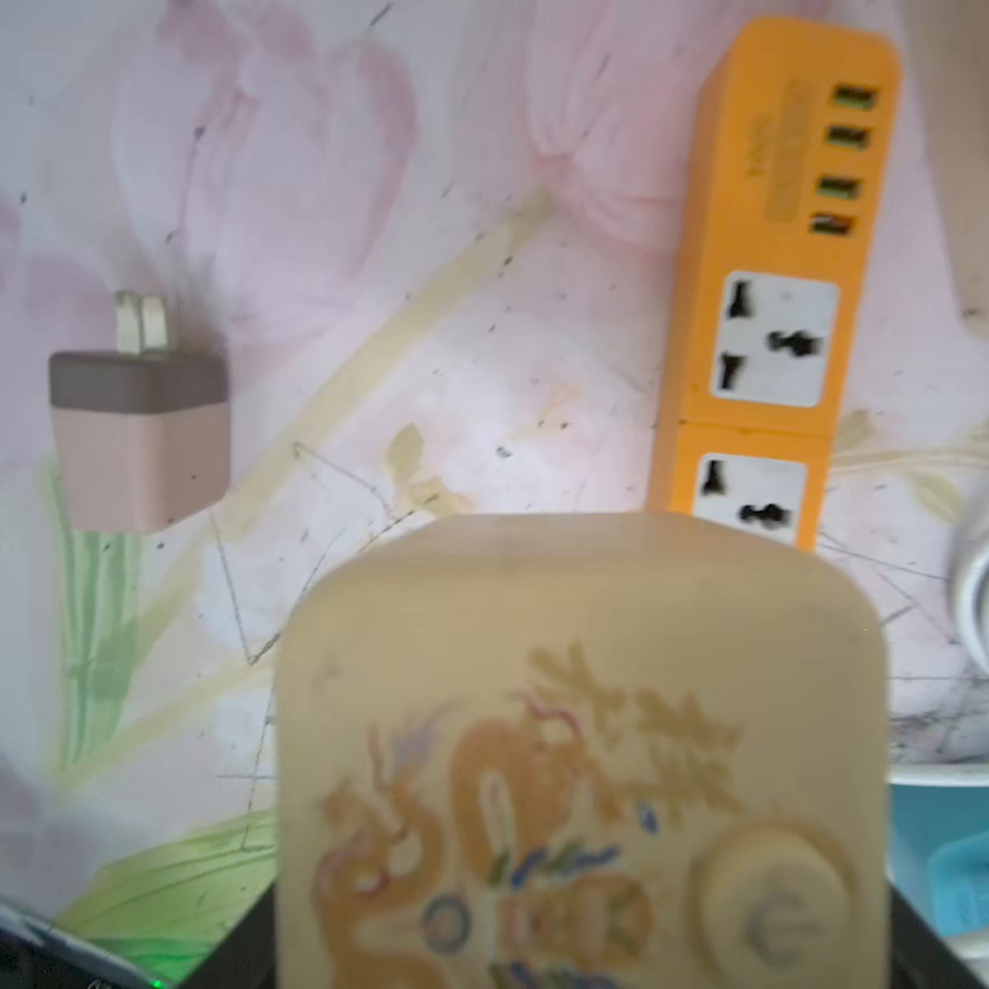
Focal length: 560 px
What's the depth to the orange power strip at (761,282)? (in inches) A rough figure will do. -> ~6 in
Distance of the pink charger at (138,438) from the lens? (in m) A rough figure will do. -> ~0.15 m
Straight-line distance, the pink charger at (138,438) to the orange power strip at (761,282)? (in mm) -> ~171 mm
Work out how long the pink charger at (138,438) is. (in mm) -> ~65 mm
